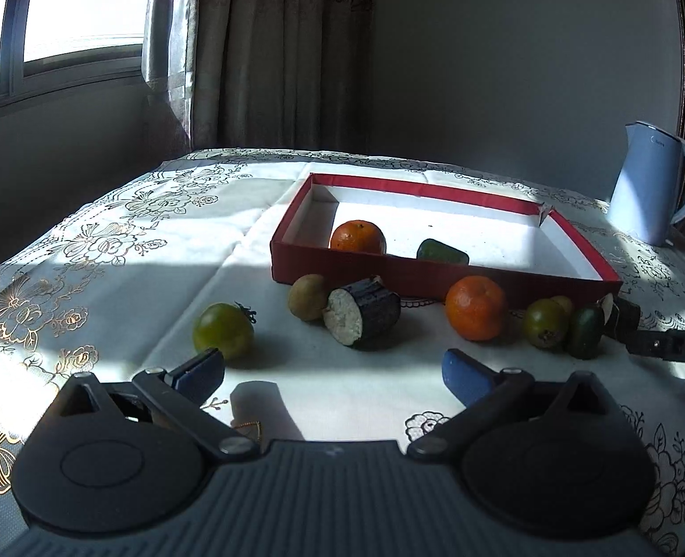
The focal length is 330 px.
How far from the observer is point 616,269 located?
0.32 meters

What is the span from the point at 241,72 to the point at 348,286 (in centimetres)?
70.9

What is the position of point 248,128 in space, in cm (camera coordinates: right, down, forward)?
(-23.4, -37.3, 74.3)

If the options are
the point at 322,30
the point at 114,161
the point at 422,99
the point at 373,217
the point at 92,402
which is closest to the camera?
the point at 92,402

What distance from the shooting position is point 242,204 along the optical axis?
375 millimetres

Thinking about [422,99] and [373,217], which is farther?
[422,99]

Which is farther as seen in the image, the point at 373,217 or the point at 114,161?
the point at 114,161

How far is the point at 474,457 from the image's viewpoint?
0.179 ft

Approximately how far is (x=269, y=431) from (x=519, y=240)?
343mm

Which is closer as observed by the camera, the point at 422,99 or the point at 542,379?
the point at 542,379

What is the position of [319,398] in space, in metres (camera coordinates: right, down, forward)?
(-0.012, 0.061, 0.161)

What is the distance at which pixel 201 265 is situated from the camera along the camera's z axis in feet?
0.85

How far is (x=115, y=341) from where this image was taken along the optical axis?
17.4 centimetres

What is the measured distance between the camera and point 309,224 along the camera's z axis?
1.089 feet

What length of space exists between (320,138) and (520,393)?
1.17 m

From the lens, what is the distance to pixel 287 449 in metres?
0.06

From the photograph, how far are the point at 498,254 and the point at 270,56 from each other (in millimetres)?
783

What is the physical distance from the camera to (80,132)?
0.54 meters

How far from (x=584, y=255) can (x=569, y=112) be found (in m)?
1.15

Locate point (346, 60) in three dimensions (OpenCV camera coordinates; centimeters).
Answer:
(2.0, -81.8, 105.1)

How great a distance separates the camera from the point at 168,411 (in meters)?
0.07

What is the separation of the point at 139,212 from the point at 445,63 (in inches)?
49.18

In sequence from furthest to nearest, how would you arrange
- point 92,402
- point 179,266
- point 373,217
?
1. point 373,217
2. point 179,266
3. point 92,402
